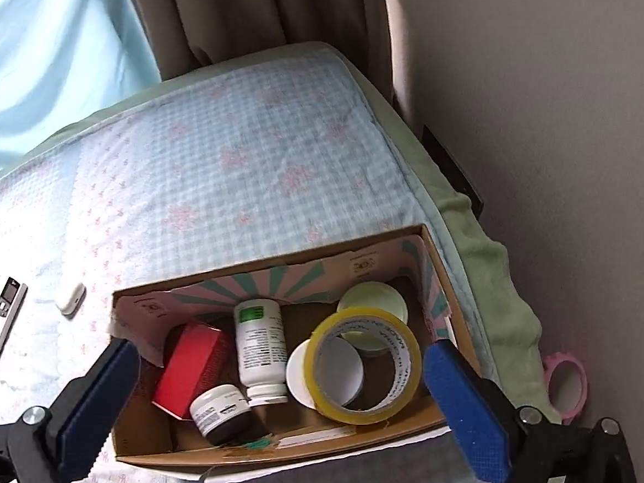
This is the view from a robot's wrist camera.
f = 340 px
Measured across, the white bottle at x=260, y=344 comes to 4.8 cm.
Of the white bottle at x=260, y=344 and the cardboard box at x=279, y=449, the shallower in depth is the cardboard box.
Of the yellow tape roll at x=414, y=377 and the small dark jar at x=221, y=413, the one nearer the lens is the yellow tape roll.
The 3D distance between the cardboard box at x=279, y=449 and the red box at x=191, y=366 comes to 13.0 cm.
